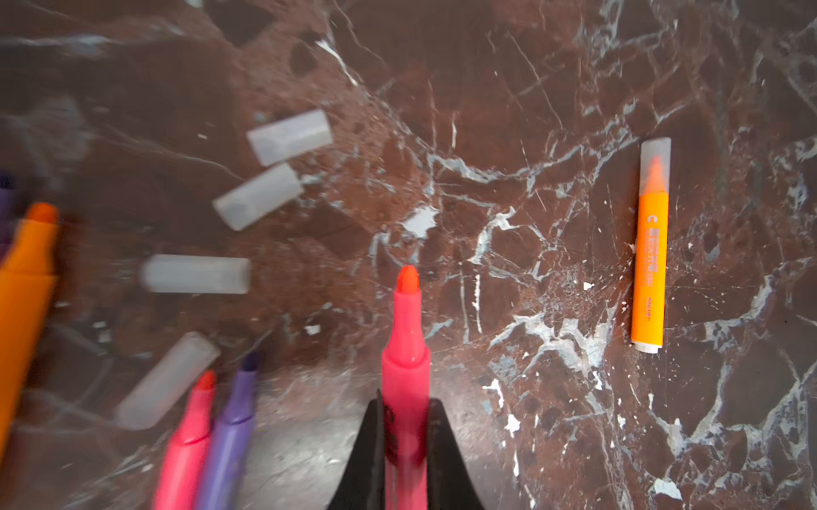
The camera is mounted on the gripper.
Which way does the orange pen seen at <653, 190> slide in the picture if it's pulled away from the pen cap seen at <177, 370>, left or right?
right
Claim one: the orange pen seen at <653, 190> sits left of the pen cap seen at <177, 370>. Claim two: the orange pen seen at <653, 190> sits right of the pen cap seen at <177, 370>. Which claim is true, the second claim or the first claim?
the second claim
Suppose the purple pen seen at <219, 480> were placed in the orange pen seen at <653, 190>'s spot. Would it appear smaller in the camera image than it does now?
yes
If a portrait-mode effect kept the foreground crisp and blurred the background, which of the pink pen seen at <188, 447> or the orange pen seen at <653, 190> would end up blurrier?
the orange pen
